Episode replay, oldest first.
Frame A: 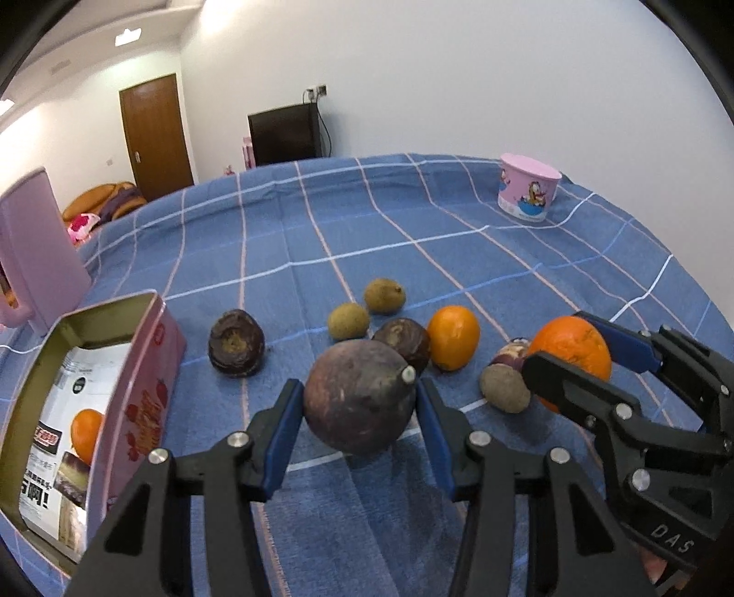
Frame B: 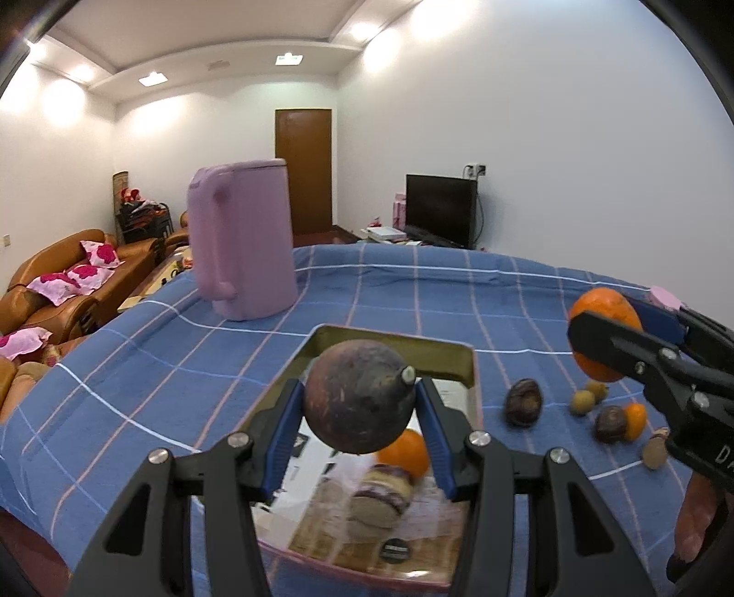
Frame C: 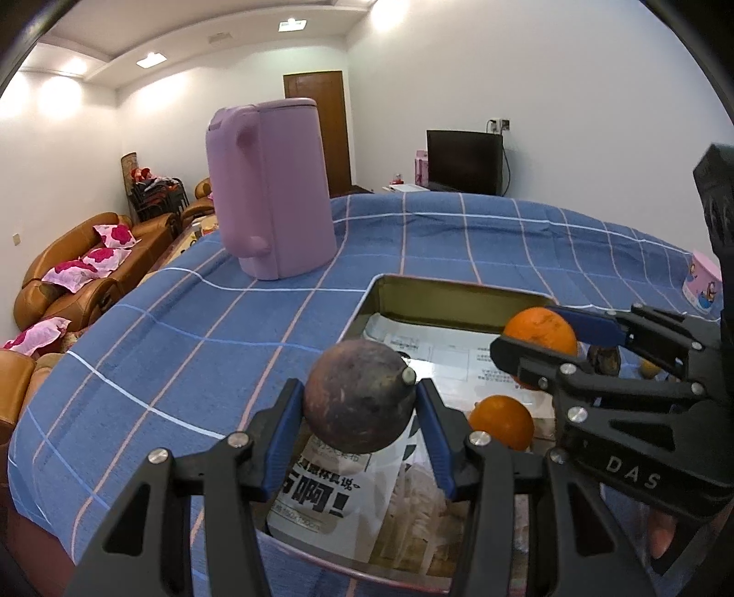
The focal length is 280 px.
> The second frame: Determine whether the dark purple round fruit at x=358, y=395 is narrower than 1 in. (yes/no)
No.
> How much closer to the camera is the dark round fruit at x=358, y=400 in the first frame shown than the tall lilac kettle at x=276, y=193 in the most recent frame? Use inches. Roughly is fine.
7
